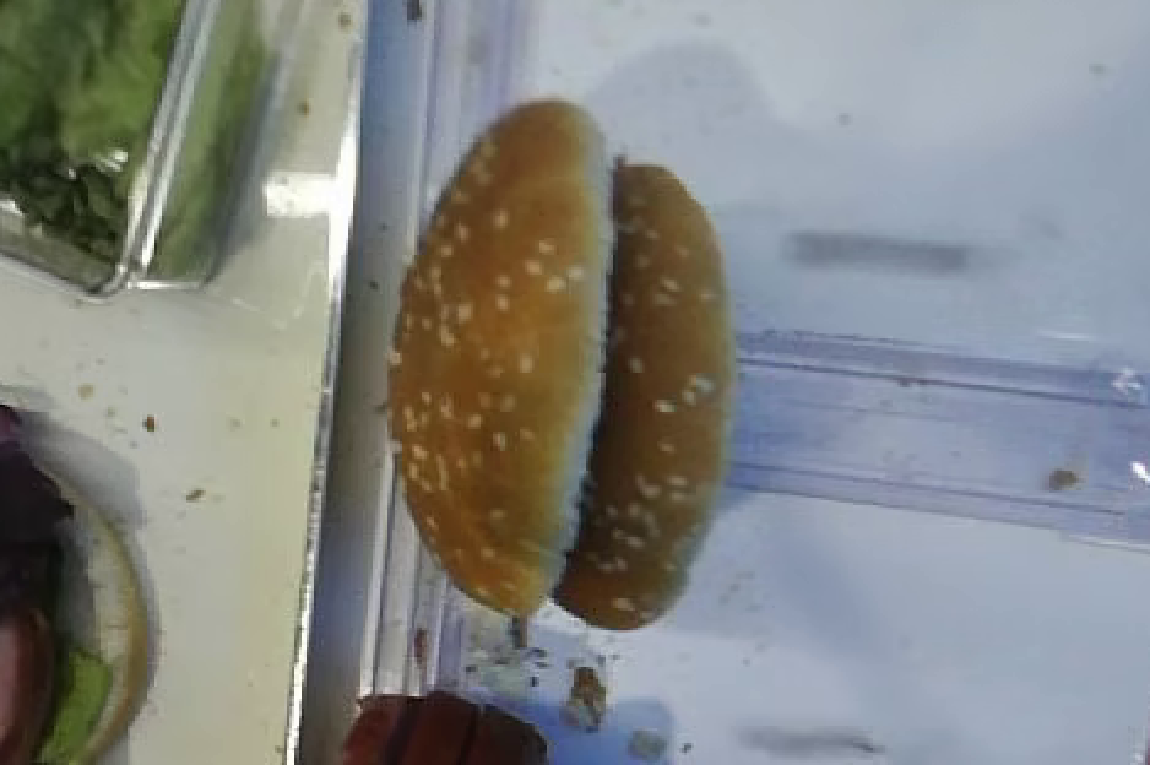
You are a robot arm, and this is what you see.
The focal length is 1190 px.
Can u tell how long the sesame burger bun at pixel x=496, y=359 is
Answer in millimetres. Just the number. 88
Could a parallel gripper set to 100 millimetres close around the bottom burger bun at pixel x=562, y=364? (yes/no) yes
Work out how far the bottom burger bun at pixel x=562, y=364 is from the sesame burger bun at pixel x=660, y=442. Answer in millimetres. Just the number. 22
